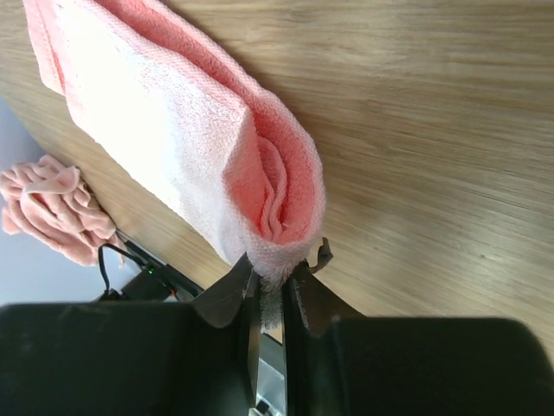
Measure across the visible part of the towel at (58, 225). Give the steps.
True size ≈ 20.2 cm
Endpoints: (18, 165), (84, 264)
Apparent size = √((84 − 18)² + (264 − 165)²) = 119 px
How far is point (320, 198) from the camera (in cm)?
13.1
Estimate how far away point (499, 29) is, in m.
0.078
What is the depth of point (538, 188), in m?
0.096
